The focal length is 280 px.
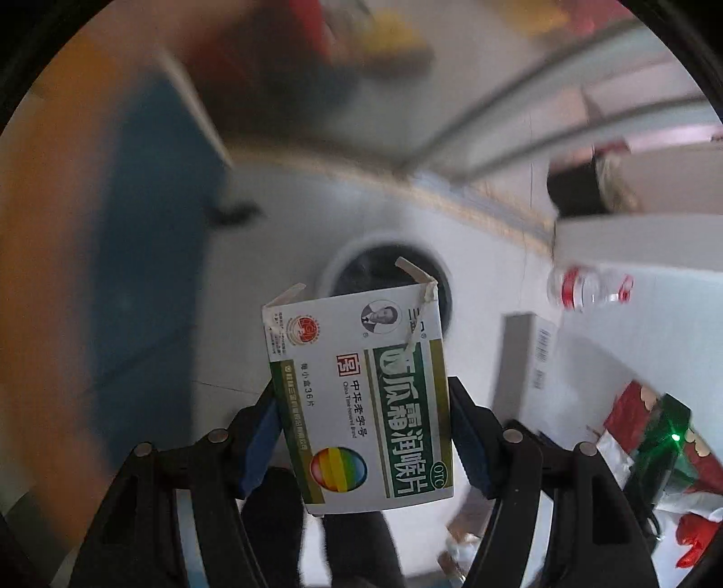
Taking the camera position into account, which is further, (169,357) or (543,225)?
(543,225)

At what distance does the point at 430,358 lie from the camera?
0.329ft

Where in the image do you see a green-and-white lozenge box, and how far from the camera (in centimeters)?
(359, 398), 9.9 centimeters

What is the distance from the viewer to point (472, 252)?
32.40 inches

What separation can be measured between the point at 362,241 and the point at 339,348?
38.0 centimetres

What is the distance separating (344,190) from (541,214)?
2.582ft

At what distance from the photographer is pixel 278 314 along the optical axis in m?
0.103

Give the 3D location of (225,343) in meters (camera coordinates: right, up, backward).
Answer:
(-0.356, -0.092, -0.644)

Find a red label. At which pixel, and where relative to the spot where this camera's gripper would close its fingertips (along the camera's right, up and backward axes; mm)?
[569, 288], offset (738, 102, -665)

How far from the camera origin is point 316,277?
2.289 ft

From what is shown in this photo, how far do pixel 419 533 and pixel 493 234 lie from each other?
4.278 ft

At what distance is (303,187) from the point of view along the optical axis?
660 millimetres

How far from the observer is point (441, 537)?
998 mm

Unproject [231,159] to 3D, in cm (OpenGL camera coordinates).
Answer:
(-34.9, 38.7, -59.2)

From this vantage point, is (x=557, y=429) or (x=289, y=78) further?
(x=557, y=429)

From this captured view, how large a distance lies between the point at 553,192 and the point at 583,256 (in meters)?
0.284

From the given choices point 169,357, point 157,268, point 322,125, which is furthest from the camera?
point 322,125

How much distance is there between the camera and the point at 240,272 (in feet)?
2.096

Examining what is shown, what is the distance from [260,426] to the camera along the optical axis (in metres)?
0.082
